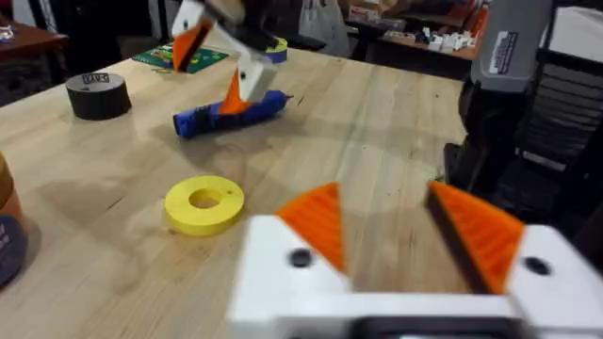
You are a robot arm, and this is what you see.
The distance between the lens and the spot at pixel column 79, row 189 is 0.41m.
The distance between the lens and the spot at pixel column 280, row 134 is 0.57m.
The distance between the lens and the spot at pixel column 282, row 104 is 0.62m.
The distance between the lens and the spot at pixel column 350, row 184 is 0.48m.
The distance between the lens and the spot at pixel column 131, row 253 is 0.34m.
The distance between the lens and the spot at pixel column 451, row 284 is 0.35m.
